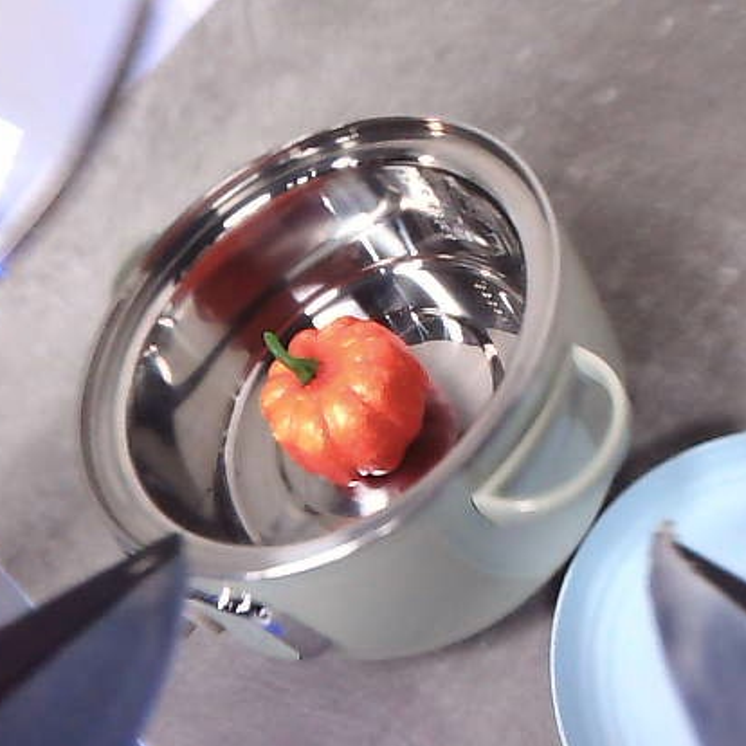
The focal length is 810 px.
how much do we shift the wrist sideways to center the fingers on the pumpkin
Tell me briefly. Probably 33 mm left.
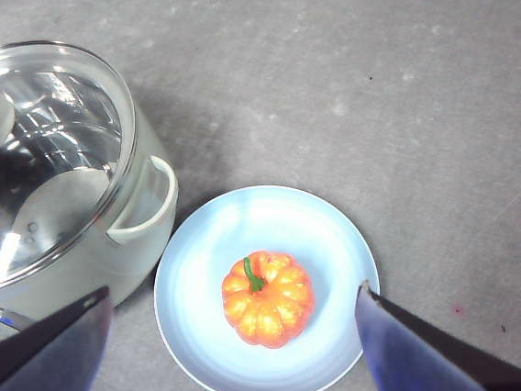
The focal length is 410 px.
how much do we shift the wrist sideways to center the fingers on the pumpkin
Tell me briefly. Probably 26 mm right.
